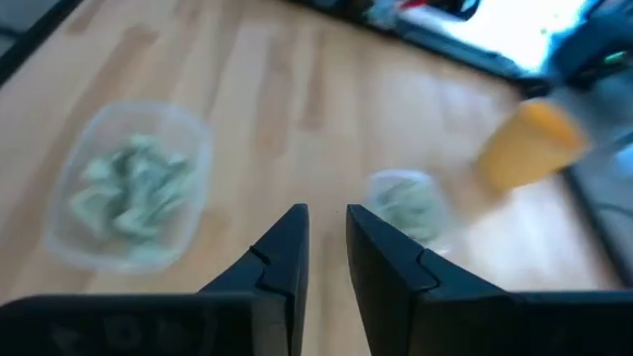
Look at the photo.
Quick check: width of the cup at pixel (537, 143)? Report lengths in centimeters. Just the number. 7.7
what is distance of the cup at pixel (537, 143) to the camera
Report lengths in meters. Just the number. 0.405
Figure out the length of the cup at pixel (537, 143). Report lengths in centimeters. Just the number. 12.5
